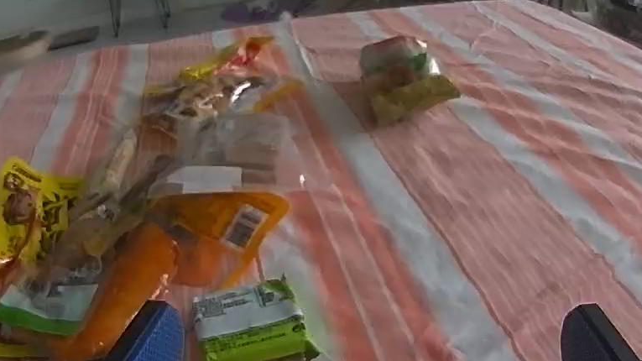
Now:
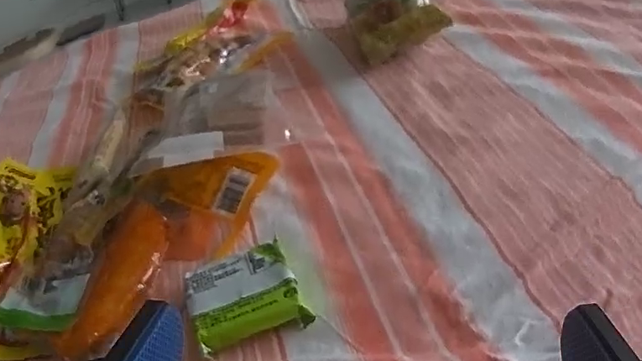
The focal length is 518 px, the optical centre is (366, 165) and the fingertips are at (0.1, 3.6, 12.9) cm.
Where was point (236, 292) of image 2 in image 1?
[244, 322]
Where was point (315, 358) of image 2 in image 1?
out of view
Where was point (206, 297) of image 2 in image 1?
[215, 323]
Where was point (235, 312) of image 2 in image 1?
[243, 340]
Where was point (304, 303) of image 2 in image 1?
[310, 339]
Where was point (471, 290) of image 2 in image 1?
[463, 344]
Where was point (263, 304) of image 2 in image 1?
[271, 335]
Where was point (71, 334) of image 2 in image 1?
[75, 341]
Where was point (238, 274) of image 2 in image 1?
[247, 305]
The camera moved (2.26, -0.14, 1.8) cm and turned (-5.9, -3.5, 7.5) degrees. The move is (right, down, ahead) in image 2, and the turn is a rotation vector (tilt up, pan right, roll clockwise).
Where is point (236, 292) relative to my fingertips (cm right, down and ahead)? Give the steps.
Same point in image 1: (244, 322)
Lens distortion: small
With the camera's turn undone = (244, 322) rotated by (5.9, 3.5, -7.5) degrees = (297, 276)
Shift in x = 297 - 236 = 61 px
Pixels from centre = 297 - 366 = -69 px
Depth = (focal length * move right - pixels from centre * move ahead) / shift = (518 * 2.26 - (-69) * 1.8) / 61 = (1170.68 - (-124.2)) / 61 = 1294.88 / 61 = 21.2 cm
Right of the camera ≈ -5.6 cm
Down from the camera ≈ 5.4 cm
From the fingertips = (right, down, depth) - fingertips = (-5.6, 5.4, 21.2) - (0.1, 3.6, 12.9) = (-5.7, 1.8, 8.3) cm
Between the fingers? no
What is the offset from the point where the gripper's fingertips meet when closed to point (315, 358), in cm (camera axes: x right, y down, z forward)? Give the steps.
Same point in image 1: out of view, so can't triangulate
Depth by eye ≈ 18.9 cm
Right of the camera ≈ -2.0 cm
Down from the camera ≈ 7.4 cm
From the fingertips = (right, down, depth) - fingertips = (-2.0, 7.4, 18.9) - (0.1, 3.6, 12.9) = (-2.1, 3.8, 6.0) cm
Between the fingers? no
